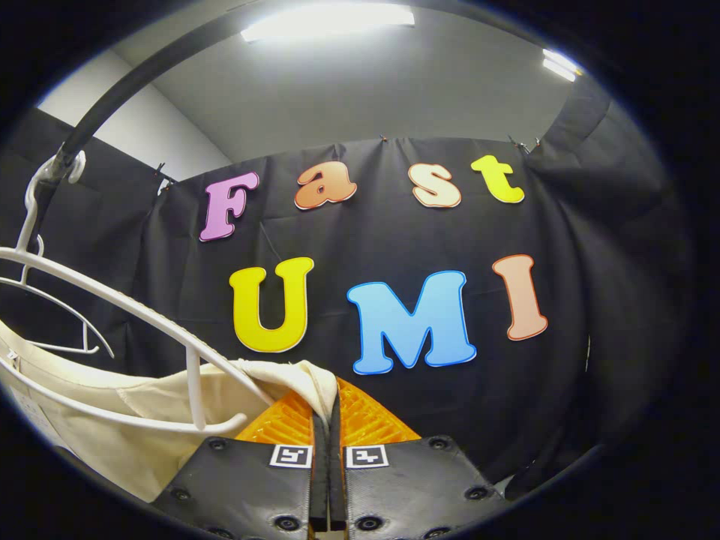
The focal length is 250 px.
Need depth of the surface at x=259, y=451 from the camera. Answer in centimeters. It's about 5.2 centimeters away.
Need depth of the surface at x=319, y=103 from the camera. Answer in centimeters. It's about 167.5 centimeters away.
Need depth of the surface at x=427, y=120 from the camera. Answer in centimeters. It's about 190.7 centimeters away.
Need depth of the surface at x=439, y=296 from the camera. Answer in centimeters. It's about 64.2 centimeters away.
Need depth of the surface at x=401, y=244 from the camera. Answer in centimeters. It's about 70.8 centimeters away.
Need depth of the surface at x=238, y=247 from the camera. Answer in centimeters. It's about 73.2 centimeters away.
